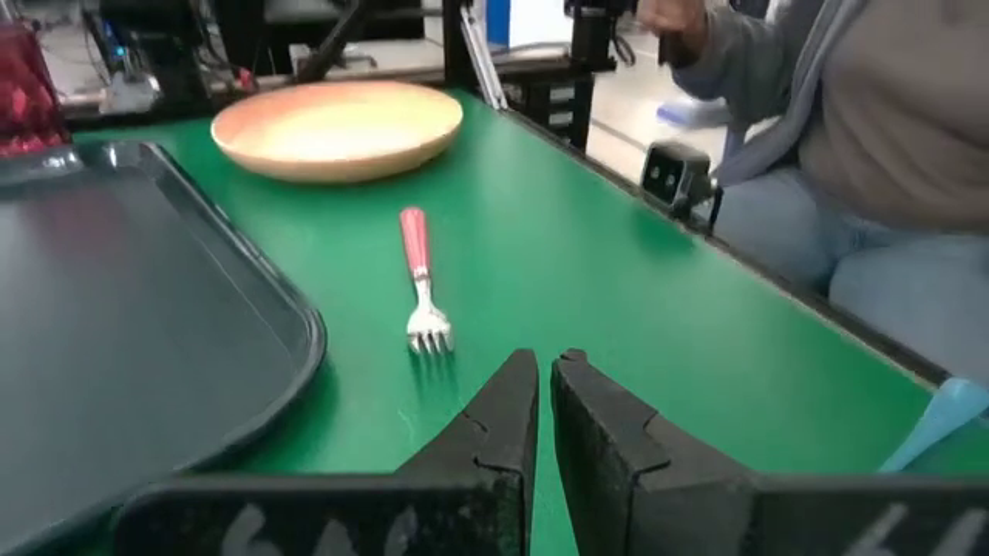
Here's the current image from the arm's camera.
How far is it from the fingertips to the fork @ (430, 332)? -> 175mm
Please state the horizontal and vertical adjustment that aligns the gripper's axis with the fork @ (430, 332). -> 49mm left / 66mm down
